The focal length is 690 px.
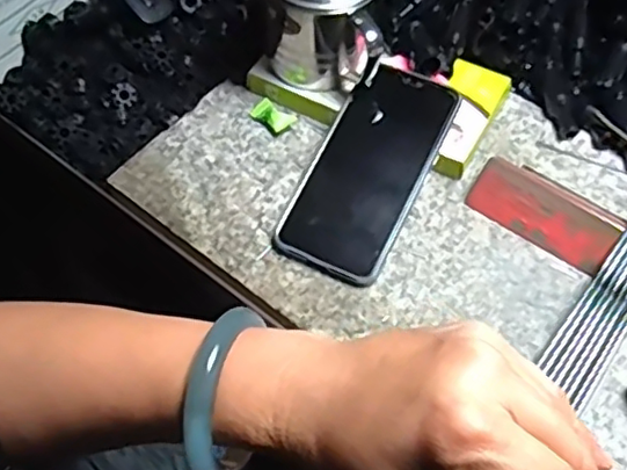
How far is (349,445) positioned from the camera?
218mm

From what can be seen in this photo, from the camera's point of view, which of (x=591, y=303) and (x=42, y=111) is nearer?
(x=591, y=303)

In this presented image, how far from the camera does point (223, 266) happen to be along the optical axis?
0.464 meters

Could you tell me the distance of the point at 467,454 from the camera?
192 mm

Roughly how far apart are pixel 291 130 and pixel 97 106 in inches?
6.20

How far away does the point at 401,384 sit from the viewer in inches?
8.37

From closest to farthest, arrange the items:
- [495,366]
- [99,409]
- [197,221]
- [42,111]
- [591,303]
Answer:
[495,366]
[99,409]
[591,303]
[197,221]
[42,111]

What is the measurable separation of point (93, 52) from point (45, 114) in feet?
0.205

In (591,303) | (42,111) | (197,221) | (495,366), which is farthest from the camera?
(42,111)

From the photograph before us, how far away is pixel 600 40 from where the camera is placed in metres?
0.562

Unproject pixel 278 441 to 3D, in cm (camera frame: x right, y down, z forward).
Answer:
(-1.2, 7.3, 23.9)

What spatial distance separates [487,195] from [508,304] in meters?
0.080

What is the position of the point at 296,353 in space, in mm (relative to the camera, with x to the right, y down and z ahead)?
(-7, 44, 255)

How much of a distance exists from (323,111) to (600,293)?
241 mm

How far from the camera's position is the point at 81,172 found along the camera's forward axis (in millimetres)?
522

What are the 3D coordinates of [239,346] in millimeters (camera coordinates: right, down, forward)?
(-28, 43, 262)

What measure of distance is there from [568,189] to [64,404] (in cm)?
37.6

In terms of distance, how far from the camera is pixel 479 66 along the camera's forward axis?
53.6cm

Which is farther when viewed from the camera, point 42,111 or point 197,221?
point 42,111

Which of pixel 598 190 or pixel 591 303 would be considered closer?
pixel 591 303

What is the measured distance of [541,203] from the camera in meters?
0.471

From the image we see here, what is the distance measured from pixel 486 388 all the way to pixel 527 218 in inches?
11.37

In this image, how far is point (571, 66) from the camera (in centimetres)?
56.1
